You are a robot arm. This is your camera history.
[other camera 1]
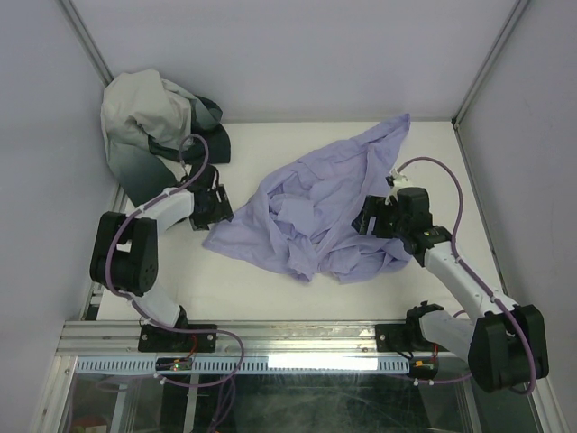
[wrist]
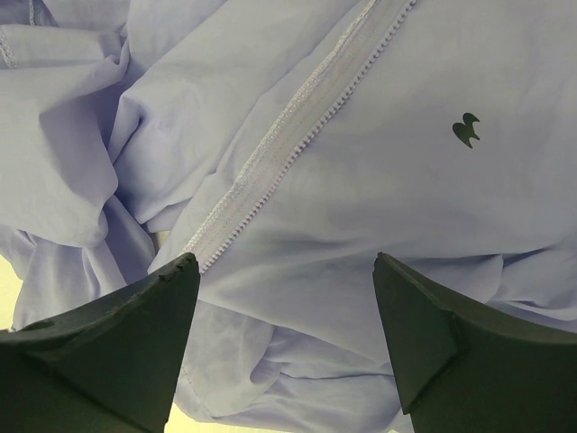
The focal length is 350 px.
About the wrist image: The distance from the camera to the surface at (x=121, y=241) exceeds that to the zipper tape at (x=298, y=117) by 58 mm.
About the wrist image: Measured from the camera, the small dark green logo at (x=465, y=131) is 182 mm away.
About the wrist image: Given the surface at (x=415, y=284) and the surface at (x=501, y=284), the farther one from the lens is the surface at (x=501, y=284).
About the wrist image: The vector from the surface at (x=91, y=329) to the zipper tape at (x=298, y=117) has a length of 149 mm.
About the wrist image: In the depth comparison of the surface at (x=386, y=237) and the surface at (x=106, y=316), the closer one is the surface at (x=106, y=316).
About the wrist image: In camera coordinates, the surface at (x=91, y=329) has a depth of 71 mm.
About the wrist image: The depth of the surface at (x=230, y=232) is 218 mm.
